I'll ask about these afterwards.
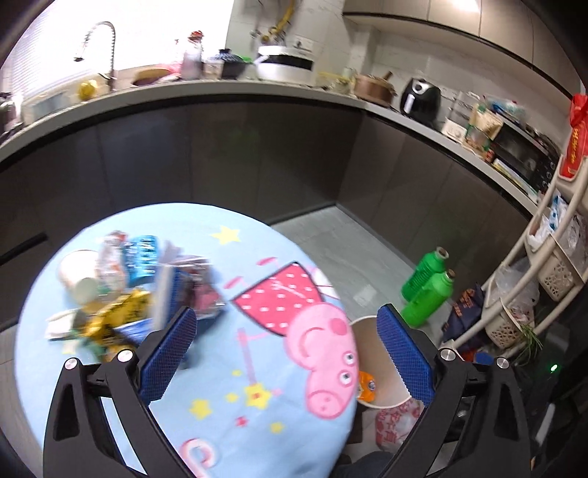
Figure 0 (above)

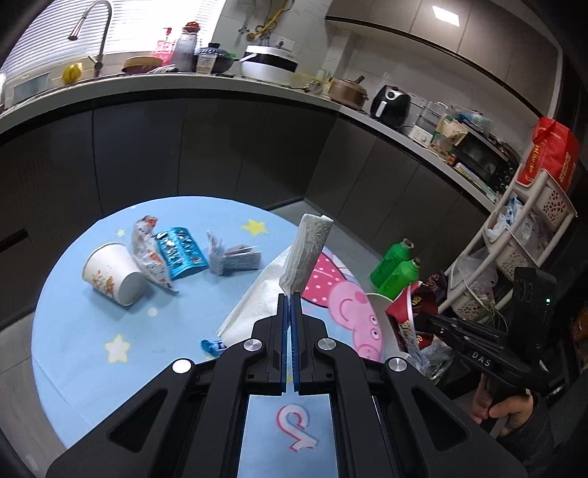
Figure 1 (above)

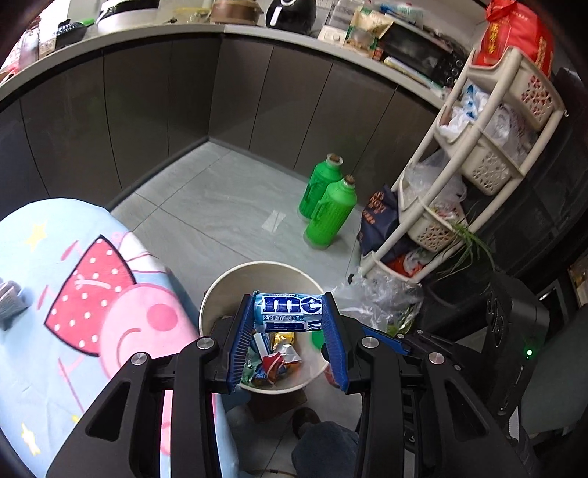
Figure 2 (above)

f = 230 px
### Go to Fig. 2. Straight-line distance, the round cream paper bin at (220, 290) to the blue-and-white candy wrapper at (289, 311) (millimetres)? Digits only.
238

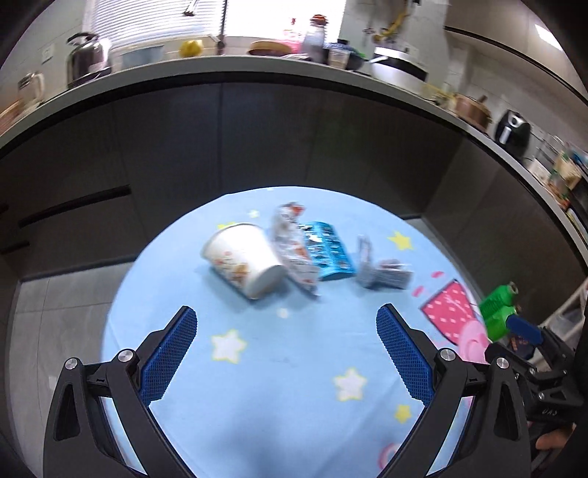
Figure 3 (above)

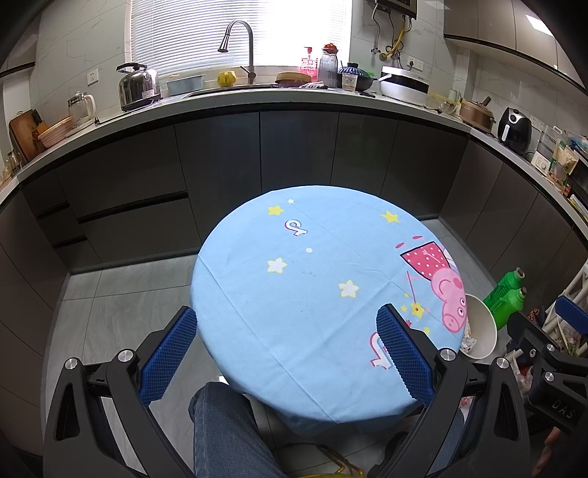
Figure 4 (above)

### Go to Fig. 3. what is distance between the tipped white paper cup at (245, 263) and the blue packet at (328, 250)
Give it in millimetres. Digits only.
129

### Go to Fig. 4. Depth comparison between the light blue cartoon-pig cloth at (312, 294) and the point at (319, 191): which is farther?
point at (319, 191)

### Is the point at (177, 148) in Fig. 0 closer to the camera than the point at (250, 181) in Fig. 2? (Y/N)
Y

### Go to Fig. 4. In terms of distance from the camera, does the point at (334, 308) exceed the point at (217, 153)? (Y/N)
N

